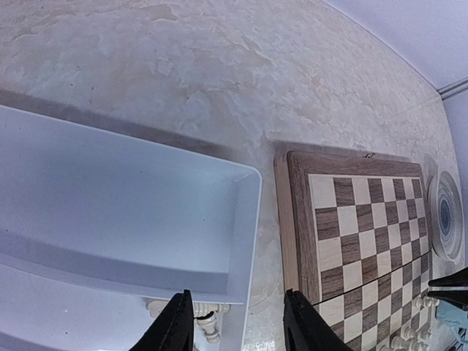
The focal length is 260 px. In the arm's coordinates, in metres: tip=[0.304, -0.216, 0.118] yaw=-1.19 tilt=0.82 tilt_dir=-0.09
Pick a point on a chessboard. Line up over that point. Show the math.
Chessboard: pixel (353, 212)
Going straight down, the gripper lands at: (177, 274)
Gap right in the picture: about 0.177 m
Gap up in the picture: about 0.050 m
Picture right, in the arm's axes = (cos(yaw), sin(yaw)) = (cos(-1.19), sin(-1.19)) = (0.372, -0.928)
Picture up, in the arm's axes = (-sin(yaw), cos(yaw)) = (0.928, 0.372)
Move = gap right * picture right + gap up * picture up = 0.177 * (0.372, -0.928) + 0.050 * (0.928, 0.372) = (0.112, -0.146) m
New position = tip + move = (0.304, -0.216) + (0.112, -0.146) = (0.416, -0.362) m
Length of the move = sqrt(0.112^2 + (-0.146)^2) = 0.184 m
Lined up to begin with (within 0.02 m)? 0.184 >= 0.02, so no
